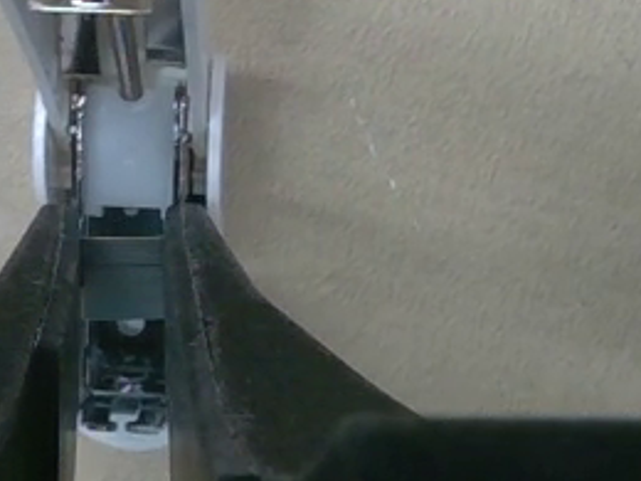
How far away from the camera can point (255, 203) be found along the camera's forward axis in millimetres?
177

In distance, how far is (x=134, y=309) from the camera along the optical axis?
0.159 metres

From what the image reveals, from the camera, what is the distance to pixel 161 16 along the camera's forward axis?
4.80 inches

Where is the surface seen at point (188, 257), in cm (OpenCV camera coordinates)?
(-1.5, 0.2, 12.1)

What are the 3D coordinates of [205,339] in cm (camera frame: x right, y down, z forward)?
(-1.0, 0.9, 9.7)

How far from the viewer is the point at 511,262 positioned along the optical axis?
0.183 meters

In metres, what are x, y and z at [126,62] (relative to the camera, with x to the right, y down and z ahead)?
(-0.025, -0.023, 0.134)

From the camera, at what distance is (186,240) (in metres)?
0.127

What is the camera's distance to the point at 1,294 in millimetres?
106

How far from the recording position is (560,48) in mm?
175

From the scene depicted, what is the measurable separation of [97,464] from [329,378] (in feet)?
0.353

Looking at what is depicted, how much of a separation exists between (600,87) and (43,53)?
0.092m

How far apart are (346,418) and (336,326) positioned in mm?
102

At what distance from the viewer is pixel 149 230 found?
158mm

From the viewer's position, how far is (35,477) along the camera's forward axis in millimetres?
75

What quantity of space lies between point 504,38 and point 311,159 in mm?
36

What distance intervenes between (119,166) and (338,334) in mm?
51
